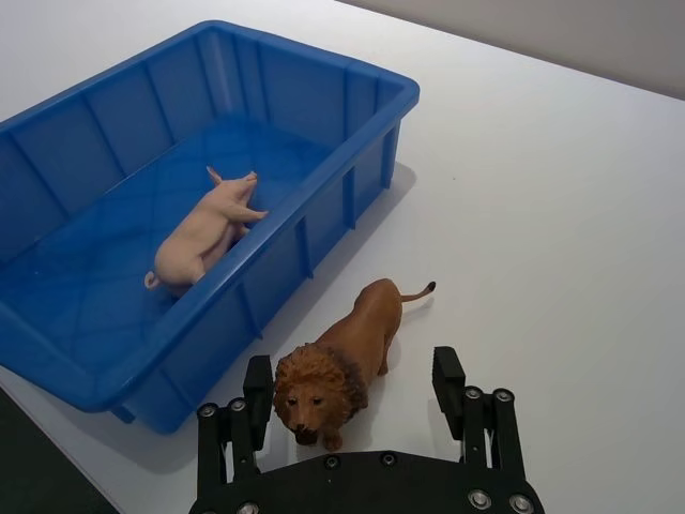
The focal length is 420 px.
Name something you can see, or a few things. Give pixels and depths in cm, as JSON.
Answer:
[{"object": "pale pink doll", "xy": [206, 230], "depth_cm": 23.4}, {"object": "blue box", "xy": [310, 238], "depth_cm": 22.8}, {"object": "brown doll", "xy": [349, 347], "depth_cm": 16.5}]

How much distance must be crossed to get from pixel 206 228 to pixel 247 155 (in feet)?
0.345

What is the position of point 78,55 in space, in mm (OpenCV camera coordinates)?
(-269, -209, 431)

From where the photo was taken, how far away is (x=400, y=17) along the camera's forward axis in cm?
48.0

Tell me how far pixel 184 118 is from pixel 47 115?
0.097 meters

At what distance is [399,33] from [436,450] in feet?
1.377

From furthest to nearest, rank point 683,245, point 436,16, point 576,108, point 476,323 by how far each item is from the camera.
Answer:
point 436,16
point 576,108
point 683,245
point 476,323

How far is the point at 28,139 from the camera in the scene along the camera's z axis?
23.6 cm

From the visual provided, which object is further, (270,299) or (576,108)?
(576,108)

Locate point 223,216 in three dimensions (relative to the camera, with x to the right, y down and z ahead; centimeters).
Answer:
(-6.7, -2.3, 24.2)

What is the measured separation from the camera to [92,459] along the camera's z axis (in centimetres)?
18.6

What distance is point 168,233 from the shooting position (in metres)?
0.271

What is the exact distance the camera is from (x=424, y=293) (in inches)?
9.38

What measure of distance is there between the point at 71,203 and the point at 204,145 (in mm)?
103

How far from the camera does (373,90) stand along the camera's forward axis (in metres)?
0.267

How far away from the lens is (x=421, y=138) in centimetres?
33.9

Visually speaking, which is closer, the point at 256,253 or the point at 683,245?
the point at 256,253

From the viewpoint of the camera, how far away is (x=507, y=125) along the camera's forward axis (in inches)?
13.80
